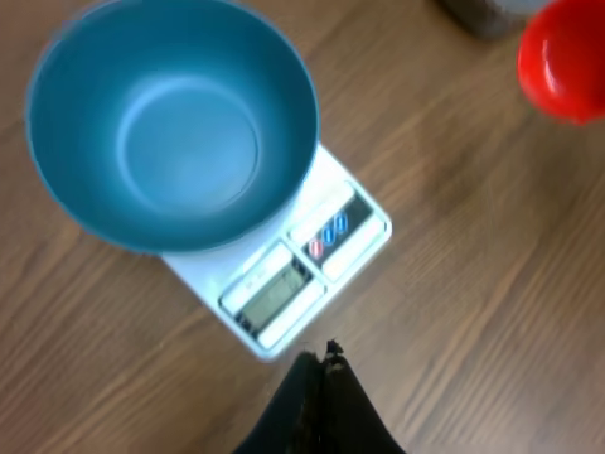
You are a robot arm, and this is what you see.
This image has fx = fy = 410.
**Question:** How far into the scene is the point at 308,405, counting from the camera? Round it. Reply in plain English.
**Answer:** The camera is 7 centimeters from the point at 308,405.

**Question:** the depth at the point at 247,259? Round it. Reply in plain English.
**Answer:** Roughly 32 centimeters from the viewpoint.

**Question:** how far away is the point at 17,148 from the camera in this shot
Round it. Reply in plain English.
**Answer:** Roughly 33 centimeters.

